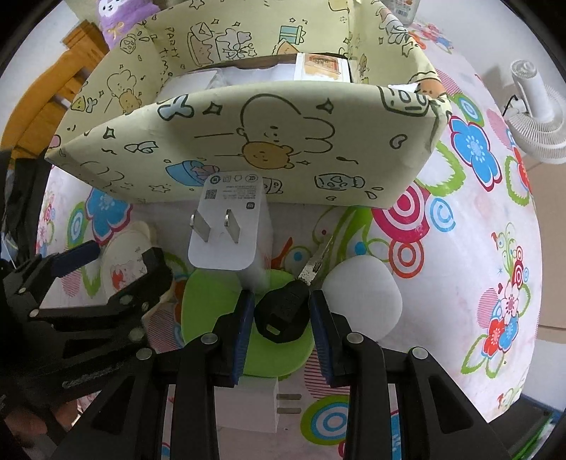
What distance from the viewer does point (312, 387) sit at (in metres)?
0.127

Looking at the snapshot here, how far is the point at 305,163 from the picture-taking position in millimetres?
80

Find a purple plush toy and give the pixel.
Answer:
(117,21)

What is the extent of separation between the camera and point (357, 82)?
116 mm

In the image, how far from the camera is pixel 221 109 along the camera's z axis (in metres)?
0.051

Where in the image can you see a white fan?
(533,117)

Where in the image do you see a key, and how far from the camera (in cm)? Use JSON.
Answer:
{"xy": [279, 318], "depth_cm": 11.4}

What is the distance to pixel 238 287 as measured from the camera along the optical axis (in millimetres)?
112

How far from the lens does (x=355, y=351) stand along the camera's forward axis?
6.7 cm

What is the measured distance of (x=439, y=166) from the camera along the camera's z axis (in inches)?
5.47

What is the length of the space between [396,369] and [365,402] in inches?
0.94

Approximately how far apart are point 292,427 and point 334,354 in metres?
0.116

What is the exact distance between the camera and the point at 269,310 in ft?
0.381

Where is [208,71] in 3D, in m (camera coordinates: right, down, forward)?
(-0.056, -0.131, 0.122)

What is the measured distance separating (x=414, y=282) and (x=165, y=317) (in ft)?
0.604

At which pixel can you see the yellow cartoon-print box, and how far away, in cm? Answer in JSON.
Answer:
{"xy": [247, 141], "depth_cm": 6.7}

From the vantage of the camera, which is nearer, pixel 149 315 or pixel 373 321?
pixel 373 321

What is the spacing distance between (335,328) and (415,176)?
7.4 cm

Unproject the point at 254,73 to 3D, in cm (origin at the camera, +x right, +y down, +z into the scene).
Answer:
(-2.5, -15.7, 15.6)

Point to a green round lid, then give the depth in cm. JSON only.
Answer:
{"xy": [209, 311], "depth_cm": 13.2}

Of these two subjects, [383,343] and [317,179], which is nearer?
[317,179]

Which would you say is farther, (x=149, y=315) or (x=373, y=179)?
(x=149, y=315)
